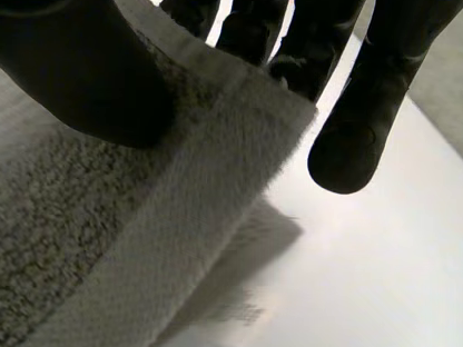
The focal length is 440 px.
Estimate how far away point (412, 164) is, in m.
0.426
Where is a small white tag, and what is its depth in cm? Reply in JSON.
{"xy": [243, 313], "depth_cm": 21.3}
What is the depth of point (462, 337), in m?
0.302
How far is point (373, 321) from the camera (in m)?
0.259
